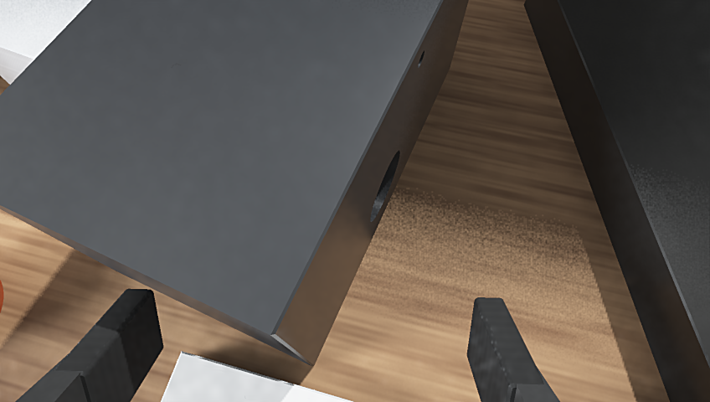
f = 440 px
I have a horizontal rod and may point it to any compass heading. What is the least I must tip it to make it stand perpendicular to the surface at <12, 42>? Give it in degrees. 90
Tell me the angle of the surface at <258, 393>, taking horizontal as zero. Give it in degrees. 0
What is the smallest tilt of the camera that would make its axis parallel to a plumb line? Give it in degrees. 24
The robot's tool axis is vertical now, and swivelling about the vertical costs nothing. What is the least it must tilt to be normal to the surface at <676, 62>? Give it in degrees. 0
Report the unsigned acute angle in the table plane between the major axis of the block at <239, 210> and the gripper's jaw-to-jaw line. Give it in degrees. 67
